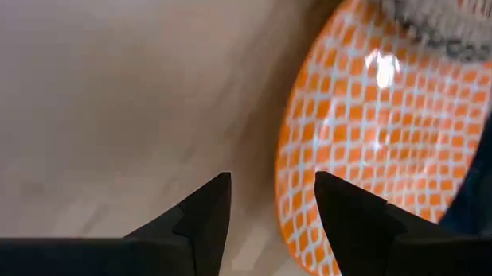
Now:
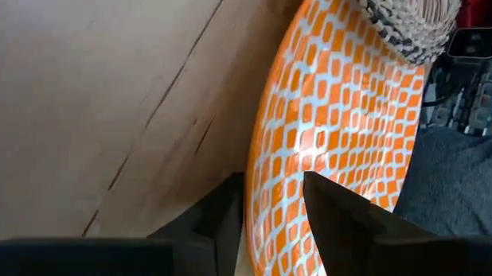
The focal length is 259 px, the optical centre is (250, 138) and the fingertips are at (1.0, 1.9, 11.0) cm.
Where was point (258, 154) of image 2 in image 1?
[287, 142]
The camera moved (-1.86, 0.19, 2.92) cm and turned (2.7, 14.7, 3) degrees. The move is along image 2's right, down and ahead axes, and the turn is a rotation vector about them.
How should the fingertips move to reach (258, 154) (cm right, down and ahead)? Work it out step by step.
In image 1: (287, 142)
Lens distortion: small
Corrected for the turn = (287, 142) rotated by (-2.7, -14.7, -3) degrees = (221, 154)
Disparity in x = 221 - 258 = -37 px
Pixels from centre = 221 - 250 = -29 px
Depth = (focal length × move right - pixels from centre × move ahead) / disparity = (259 × (-1.86) - (-29) × 2.92) / (-37) = (-481.74 - (-84.68)) / (-37) = -397.06 / (-37) = 10.7 cm
Right of the camera = (x - centre x) × depth / focal length = (258 - 250) × 10.7 / 259 = 0.3 cm
Down from the camera = (y - centre y) × depth / focal length = (154 - 138) × 10.7 / 259 = 0.7 cm
From the fingertips = (right, down, depth) - fingertips = (0.3, 0.7, 10.7) - (1.0, 1.9, 11.0) = (-0.7, -1.2, -0.3) cm
Between the fingers? maybe
